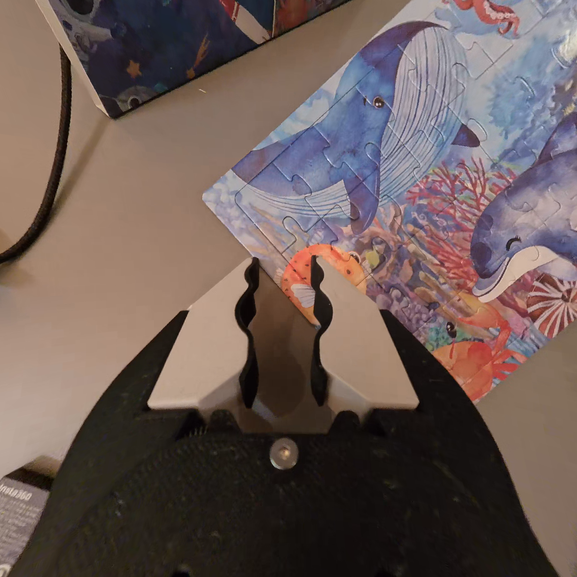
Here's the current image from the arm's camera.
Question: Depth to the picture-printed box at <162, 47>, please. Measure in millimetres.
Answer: Approximately 142 mm.

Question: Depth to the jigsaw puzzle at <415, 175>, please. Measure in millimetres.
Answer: Approximately 185 mm.

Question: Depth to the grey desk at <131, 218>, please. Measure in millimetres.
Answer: Approximately 138 mm.

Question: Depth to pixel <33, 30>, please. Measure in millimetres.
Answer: Approximately 146 mm.

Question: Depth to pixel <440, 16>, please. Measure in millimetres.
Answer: Approximately 187 mm.

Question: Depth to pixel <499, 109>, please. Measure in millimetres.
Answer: Approximately 188 mm.

